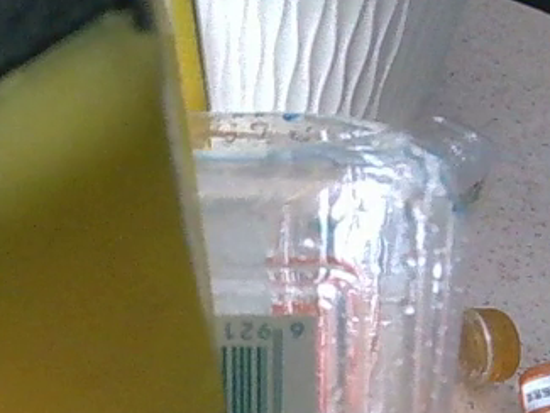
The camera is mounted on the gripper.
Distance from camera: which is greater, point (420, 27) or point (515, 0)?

point (515, 0)

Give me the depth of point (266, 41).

15.0 inches

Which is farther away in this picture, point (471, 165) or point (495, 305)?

point (471, 165)

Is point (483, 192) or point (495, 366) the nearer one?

point (495, 366)

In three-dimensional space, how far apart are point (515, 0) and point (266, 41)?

15.6 inches

